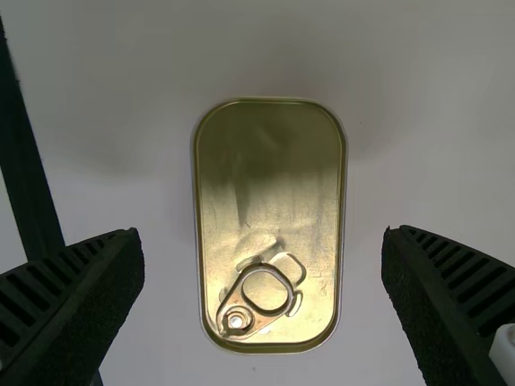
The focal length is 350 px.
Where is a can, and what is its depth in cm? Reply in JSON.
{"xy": [270, 156], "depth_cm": 12.7}
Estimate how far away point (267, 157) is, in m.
0.127
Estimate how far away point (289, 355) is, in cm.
19.8
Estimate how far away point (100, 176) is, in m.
0.170
